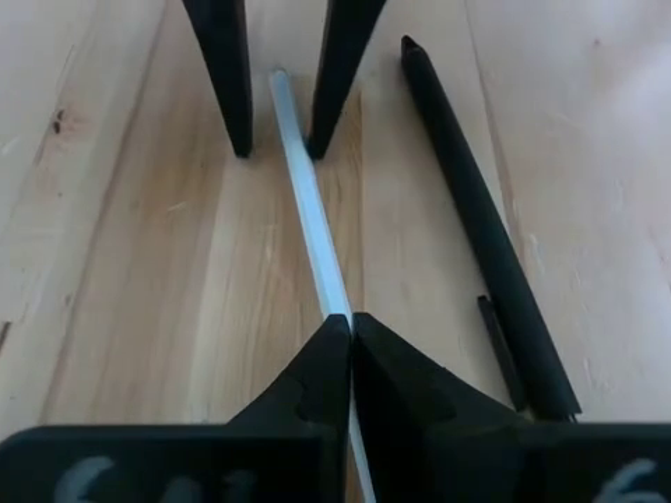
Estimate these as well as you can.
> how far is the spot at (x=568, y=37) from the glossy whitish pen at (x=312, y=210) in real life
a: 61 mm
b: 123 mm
b: 123 mm
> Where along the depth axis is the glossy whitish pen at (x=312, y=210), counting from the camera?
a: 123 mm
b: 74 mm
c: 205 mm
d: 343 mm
a: 123 mm
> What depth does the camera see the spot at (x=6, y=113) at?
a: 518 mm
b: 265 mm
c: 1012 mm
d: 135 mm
d: 135 mm
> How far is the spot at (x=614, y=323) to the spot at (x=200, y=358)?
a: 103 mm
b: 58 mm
a: 103 mm
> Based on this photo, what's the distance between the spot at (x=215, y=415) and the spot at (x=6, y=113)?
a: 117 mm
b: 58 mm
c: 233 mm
a: 117 mm
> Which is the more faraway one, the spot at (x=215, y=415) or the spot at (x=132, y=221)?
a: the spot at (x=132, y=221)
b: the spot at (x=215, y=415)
a: the spot at (x=132, y=221)
